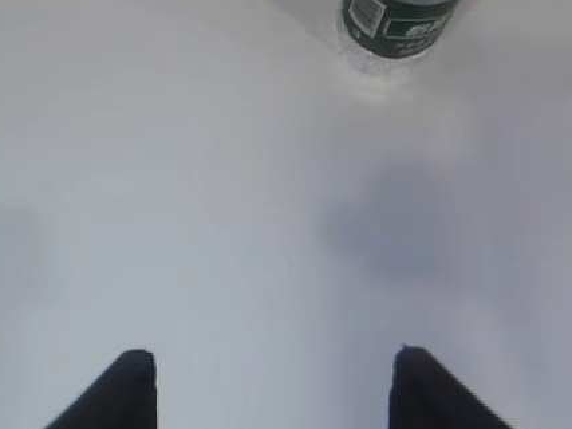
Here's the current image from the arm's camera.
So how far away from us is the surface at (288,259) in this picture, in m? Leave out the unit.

0.369

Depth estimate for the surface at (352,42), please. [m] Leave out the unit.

0.380

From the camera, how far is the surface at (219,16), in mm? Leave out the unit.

401

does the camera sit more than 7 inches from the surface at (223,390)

Yep.

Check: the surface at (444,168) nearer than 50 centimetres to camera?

Yep.

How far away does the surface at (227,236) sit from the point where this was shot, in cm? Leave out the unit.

37.0

